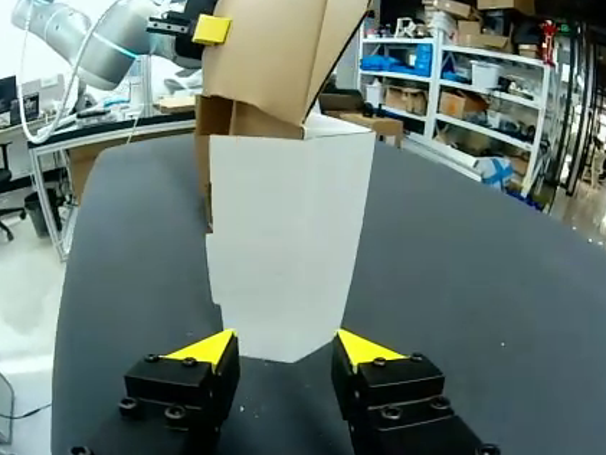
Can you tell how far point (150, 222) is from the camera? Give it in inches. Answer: It's about 12.5 in away.
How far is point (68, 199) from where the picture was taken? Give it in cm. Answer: About 184.3 cm from the camera.
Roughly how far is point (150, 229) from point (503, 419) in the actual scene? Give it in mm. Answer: Roughly 363 mm.
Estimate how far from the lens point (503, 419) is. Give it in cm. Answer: 13.1 cm.
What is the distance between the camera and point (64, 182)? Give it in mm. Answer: I'd estimate 1894 mm.
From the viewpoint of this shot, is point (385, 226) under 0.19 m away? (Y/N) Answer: N
